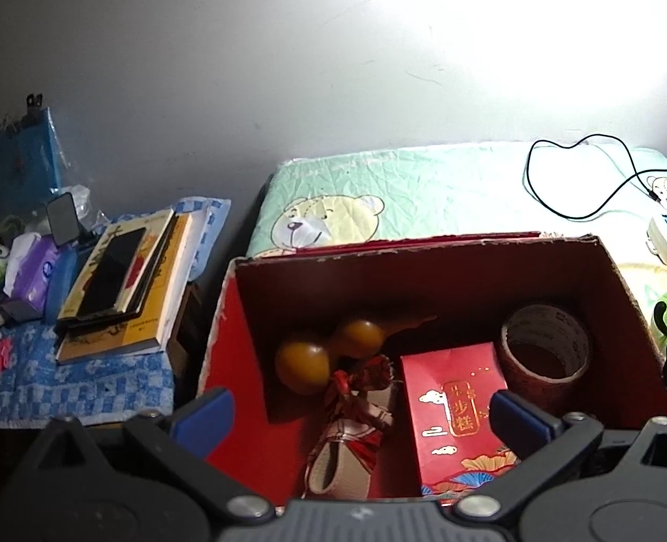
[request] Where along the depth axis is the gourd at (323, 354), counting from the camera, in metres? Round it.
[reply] ~0.31 metres
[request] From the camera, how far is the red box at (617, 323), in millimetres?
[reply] ~225 millimetres
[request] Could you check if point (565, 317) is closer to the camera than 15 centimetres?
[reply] no
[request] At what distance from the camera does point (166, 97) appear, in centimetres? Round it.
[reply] ~57 centimetres
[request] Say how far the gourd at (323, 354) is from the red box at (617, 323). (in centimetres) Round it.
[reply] ~23 centimetres
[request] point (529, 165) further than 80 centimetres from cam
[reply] no
